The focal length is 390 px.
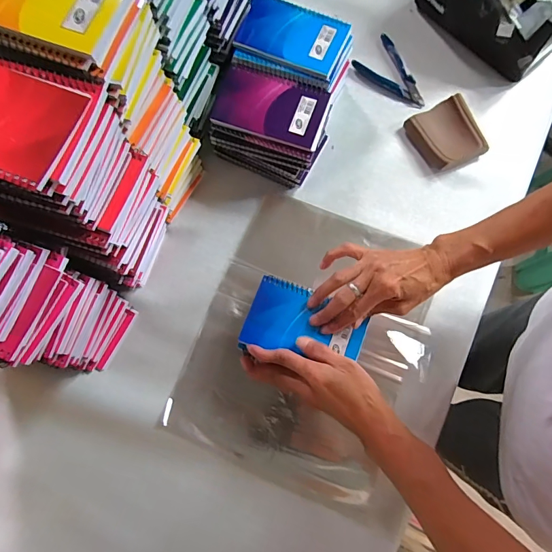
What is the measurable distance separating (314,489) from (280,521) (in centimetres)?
5.6

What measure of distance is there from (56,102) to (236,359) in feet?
1.102

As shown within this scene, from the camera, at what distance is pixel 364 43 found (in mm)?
597

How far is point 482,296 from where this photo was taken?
503 millimetres

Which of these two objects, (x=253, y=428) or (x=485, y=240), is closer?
(x=485, y=240)

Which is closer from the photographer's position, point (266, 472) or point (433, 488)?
point (433, 488)

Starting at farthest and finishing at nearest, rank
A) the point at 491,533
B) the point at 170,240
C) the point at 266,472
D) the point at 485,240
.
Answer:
the point at 170,240, the point at 266,472, the point at 485,240, the point at 491,533

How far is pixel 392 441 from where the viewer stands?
36.4 centimetres

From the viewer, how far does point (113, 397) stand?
478mm

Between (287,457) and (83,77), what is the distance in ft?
1.411

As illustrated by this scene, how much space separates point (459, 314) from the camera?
19.51 inches

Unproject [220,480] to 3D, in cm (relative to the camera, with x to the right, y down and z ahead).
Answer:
(-6.4, 23.8, 45.5)

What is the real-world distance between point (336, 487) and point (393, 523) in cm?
7.1

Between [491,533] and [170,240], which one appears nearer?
[491,533]

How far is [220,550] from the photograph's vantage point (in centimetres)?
44.7

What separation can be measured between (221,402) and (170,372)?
0.241 feet

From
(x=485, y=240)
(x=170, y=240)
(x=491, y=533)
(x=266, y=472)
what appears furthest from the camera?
(x=170, y=240)

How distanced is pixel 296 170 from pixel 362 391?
0.906 ft

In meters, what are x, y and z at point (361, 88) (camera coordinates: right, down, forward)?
(0.127, -0.276, 0.576)

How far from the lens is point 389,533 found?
0.431 m

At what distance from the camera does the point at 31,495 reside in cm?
46.1

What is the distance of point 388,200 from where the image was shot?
536mm

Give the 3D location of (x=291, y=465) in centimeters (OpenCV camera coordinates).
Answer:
(1.9, 22.1, 45.7)
